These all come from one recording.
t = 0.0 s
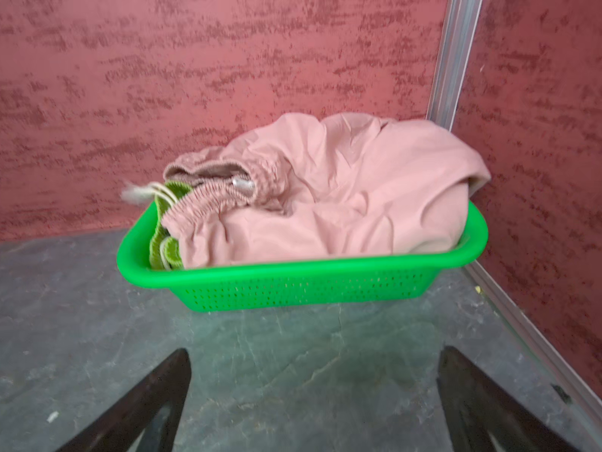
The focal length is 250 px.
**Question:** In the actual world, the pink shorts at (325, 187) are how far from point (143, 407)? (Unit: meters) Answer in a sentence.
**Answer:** The segment joining the pink shorts at (325, 187) and point (143, 407) has a length of 0.314 m.

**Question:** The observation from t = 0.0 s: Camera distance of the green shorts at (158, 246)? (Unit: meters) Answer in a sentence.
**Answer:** The scene depth at the green shorts at (158, 246) is 0.290 m.

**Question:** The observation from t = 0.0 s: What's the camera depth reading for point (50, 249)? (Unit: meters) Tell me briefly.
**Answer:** The picture puts point (50, 249) at a depth of 0.437 m.

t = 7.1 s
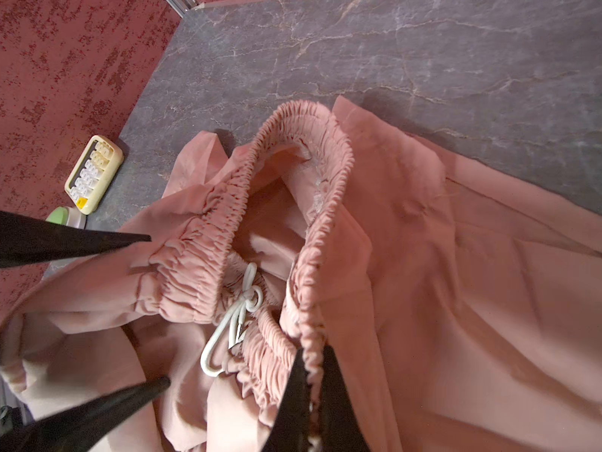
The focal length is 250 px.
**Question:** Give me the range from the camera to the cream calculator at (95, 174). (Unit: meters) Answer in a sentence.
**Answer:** The cream calculator at (95, 174) has a depth from the camera of 0.470 m.

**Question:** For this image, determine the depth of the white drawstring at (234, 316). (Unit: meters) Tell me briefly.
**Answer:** The depth of the white drawstring at (234, 316) is 0.173 m.

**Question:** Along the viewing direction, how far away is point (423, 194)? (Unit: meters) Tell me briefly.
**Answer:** The distance between the lens and point (423, 194) is 0.192 m.

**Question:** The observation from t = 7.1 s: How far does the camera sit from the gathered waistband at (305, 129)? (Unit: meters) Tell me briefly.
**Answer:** The gathered waistband at (305, 129) sits 0.149 m from the camera.

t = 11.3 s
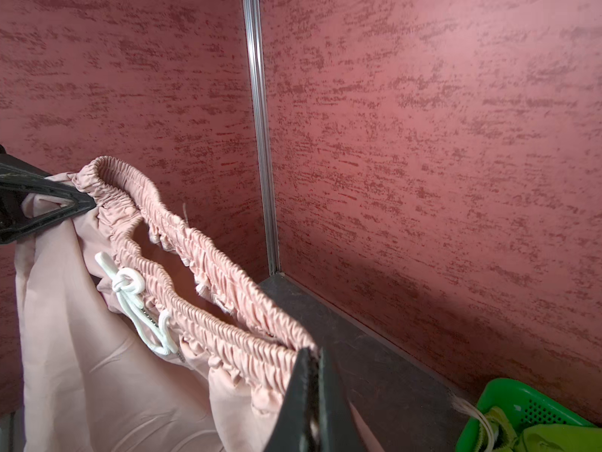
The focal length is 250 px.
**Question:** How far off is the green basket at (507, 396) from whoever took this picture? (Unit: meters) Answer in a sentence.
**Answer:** Relative to the camera, the green basket at (507, 396) sits at a depth of 0.519 m.

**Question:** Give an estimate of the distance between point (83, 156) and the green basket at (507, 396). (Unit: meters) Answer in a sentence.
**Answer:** The distance separating point (83, 156) and the green basket at (507, 396) is roughly 1.043 m.

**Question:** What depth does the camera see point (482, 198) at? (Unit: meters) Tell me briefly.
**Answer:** In camera coordinates, point (482, 198) has a depth of 0.469 m.

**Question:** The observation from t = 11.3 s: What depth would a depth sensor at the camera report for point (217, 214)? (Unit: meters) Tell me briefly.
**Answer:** The camera's distance to point (217, 214) comes out to 0.866 m.

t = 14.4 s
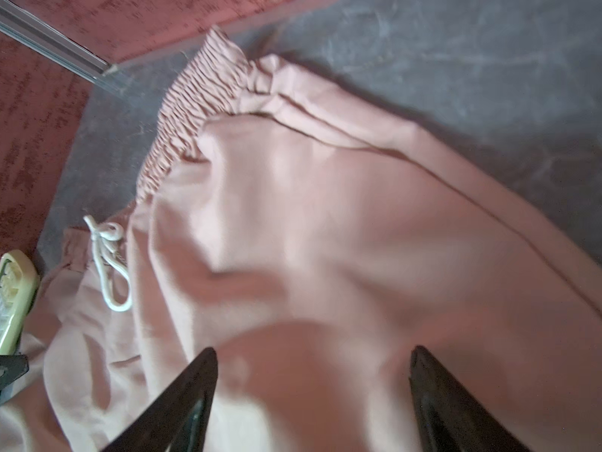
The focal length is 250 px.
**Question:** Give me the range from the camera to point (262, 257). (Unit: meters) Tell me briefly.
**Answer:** The scene depth at point (262, 257) is 0.145 m.

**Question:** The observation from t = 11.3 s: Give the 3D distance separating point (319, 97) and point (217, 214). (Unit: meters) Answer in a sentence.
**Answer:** The actual distance between point (319, 97) and point (217, 214) is close to 0.478 m.

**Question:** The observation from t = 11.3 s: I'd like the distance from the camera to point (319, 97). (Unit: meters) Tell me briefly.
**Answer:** Measured from the camera, point (319, 97) is 0.677 m away.

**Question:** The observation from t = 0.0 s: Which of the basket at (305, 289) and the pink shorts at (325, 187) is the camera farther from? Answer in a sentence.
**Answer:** Of the basket at (305, 289) and the pink shorts at (325, 187), the more remote from the camera is the pink shorts.

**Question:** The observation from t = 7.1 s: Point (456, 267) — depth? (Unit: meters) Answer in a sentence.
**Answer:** Seen from the camera, point (456, 267) lies at a depth of 0.173 m.

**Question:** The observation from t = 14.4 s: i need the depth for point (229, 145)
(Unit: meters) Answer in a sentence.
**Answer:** Seen from the camera, point (229, 145) lies at a depth of 0.167 m.

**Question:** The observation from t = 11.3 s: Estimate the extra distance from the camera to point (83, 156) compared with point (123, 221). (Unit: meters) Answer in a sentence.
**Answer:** From the camera, point (83, 156) is more distant than point (123, 221) by 0.344 m.

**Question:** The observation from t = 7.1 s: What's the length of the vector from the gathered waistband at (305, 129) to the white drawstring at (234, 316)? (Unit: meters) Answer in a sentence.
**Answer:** Between the gathered waistband at (305, 129) and the white drawstring at (234, 316), the distance is 0.122 m.

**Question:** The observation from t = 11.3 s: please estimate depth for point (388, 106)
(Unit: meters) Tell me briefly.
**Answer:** Point (388, 106) is at a depth of 0.544 m.

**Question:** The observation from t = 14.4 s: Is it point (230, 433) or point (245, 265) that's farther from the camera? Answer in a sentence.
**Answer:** Of point (230, 433) and point (245, 265), the camera is farther from point (245, 265).

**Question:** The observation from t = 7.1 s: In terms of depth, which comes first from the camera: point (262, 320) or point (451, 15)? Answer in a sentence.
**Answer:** In the comparison between point (262, 320) and point (451, 15), the closer to the camera is point (262, 320).

